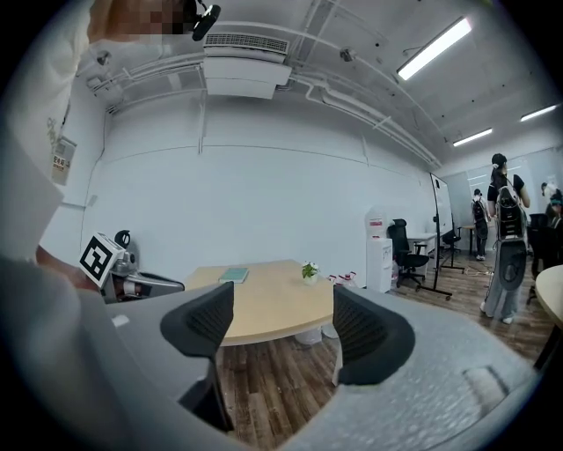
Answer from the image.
Along the viewing direction, how far away is the spot at pixel [228, 189], in meters? Answer: 1.35 m
Measure the spot at pixel [385, 258] to the spot at pixel [240, 156], straight line. [meters] Answer: 2.31 m
I'm checking: the spot at pixel [232, 209] further than 0.7 m from the camera? Answer: Yep
What's the length of the vector from the spot at pixel [228, 189] to the spot at pixel [264, 138], in meters? Answer: 0.79 m
